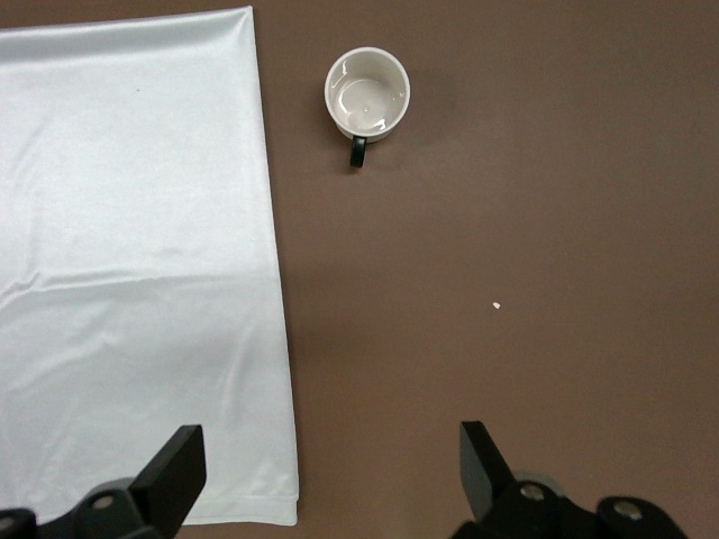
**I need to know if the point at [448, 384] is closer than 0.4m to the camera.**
No.

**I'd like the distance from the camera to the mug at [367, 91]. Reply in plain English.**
Estimated at 0.564m.

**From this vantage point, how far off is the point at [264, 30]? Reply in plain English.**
The depth is 0.554m.

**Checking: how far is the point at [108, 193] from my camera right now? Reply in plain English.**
Estimated at 0.581m.

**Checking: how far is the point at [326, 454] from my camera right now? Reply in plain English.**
About 0.641m.

